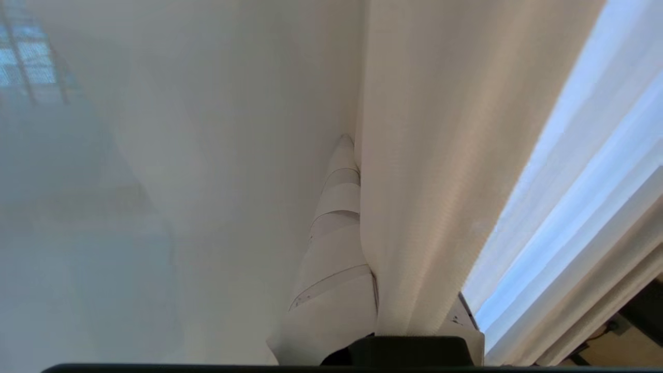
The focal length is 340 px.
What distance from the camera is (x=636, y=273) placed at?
3.189 ft

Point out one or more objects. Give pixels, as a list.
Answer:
- fabric (424,181)
